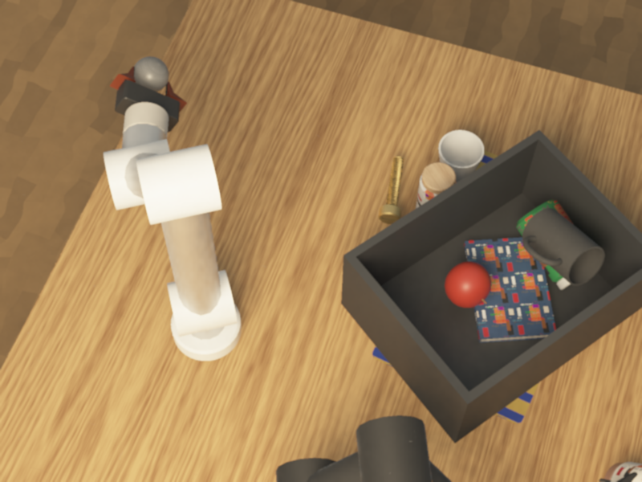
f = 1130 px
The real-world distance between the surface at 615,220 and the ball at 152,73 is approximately 0.76 m.
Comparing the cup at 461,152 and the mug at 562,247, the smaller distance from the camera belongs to the mug.
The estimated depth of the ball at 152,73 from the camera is 1.75 m.
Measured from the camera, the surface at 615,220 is 1.78 m away.
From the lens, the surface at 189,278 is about 1.63 m away.
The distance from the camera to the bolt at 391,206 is 1.94 m.
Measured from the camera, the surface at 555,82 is 2.12 m away.
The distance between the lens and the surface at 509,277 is 1.90 m.
